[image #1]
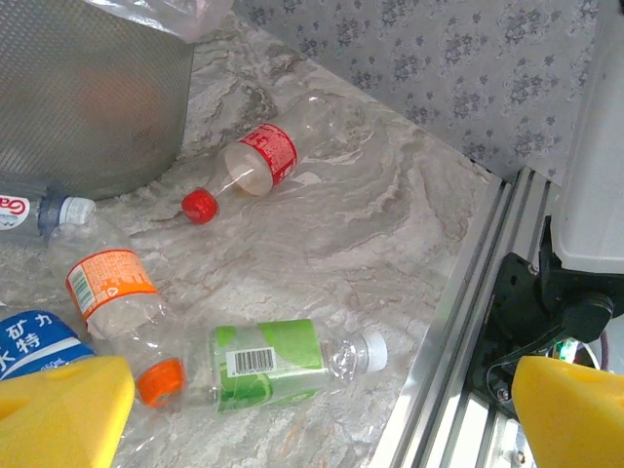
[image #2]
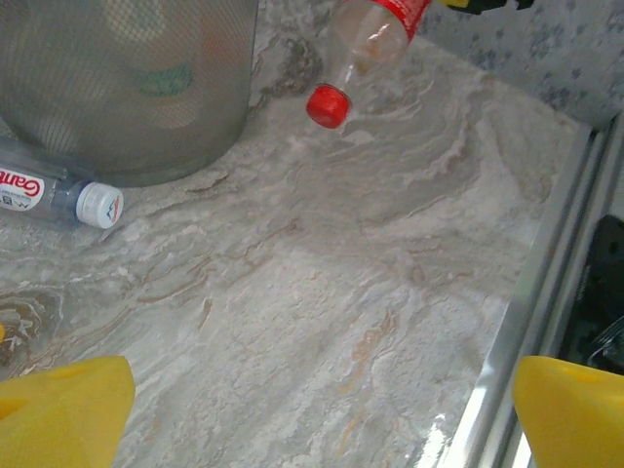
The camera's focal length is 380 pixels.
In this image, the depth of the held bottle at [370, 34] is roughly 221 mm.
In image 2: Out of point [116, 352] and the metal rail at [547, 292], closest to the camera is point [116, 352].
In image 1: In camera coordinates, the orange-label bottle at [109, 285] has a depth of 263 mm.
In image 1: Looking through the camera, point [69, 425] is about 72 mm away.
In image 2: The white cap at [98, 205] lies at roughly 270 mm from the camera.
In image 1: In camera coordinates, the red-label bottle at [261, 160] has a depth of 375 mm.
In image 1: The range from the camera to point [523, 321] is 380 mm.
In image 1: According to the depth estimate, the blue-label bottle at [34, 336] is 229 mm from the camera.
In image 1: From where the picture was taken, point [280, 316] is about 350 mm away.
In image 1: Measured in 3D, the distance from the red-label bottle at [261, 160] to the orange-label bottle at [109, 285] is 179 mm.
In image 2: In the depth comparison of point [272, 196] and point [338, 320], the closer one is point [338, 320].
